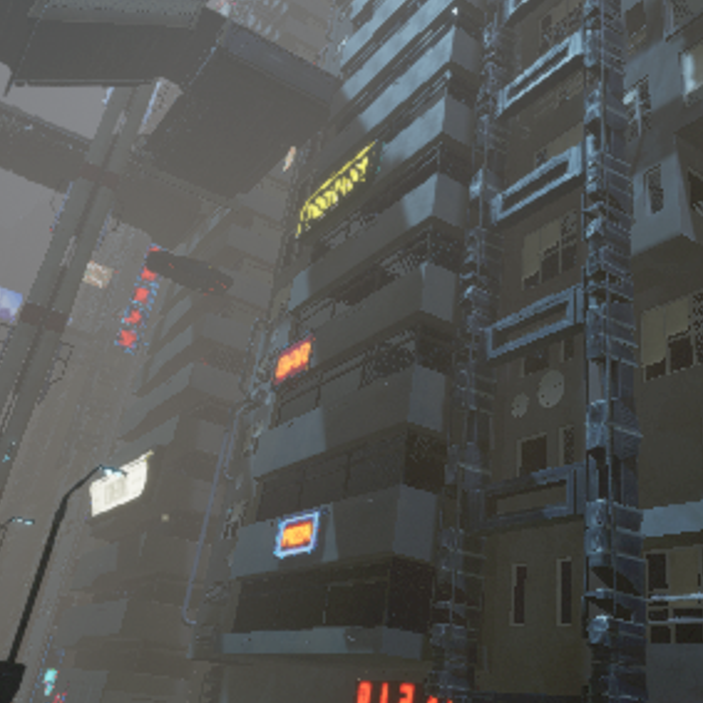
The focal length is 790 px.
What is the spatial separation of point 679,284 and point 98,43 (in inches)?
964

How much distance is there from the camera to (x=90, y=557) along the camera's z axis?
49.3 m

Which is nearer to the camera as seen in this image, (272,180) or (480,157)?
(480,157)

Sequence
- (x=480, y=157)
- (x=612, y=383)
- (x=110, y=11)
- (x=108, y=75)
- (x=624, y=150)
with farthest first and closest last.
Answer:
(x=108, y=75)
(x=110, y=11)
(x=480, y=157)
(x=624, y=150)
(x=612, y=383)

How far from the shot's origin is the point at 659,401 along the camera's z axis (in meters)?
18.7

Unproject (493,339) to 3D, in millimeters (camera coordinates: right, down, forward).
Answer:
(3529, -416, 19447)

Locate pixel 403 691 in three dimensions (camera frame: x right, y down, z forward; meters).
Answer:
(1.42, 8.22, 21.22)

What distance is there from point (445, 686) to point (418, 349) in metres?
7.79

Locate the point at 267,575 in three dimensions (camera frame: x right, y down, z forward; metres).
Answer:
(-2.27, 6.12, 24.16)

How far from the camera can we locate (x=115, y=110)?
47415 mm

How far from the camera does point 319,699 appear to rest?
25.0 meters

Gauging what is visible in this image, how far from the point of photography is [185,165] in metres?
40.9

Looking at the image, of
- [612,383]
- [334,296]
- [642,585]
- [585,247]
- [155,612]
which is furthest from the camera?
[155,612]

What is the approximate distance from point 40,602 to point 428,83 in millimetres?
63483

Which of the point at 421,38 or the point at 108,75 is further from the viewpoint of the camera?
the point at 108,75

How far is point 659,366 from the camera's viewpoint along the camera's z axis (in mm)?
19190

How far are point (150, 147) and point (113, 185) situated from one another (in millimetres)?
5808

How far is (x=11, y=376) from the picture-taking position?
41.0 meters

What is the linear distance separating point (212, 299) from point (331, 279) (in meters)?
22.7

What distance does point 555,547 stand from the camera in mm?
18327

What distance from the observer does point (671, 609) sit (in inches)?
643

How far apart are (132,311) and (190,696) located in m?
25.4

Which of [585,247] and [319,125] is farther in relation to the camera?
[319,125]
